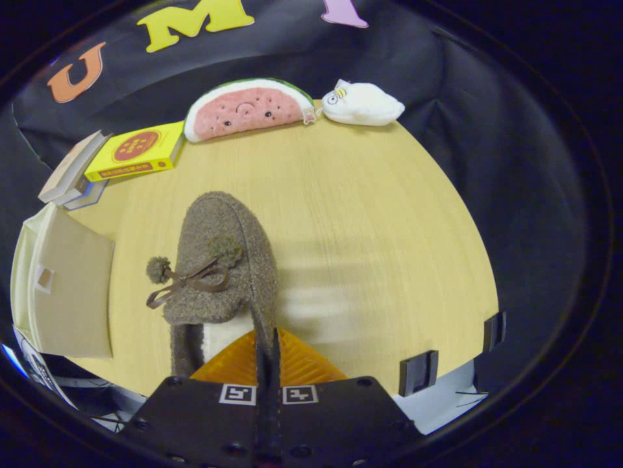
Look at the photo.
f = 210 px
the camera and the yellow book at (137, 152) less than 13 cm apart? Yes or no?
No
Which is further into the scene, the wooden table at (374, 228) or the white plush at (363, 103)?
The white plush
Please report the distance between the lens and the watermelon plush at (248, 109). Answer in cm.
35.5 cm
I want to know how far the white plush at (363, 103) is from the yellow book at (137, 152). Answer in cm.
53.6 cm
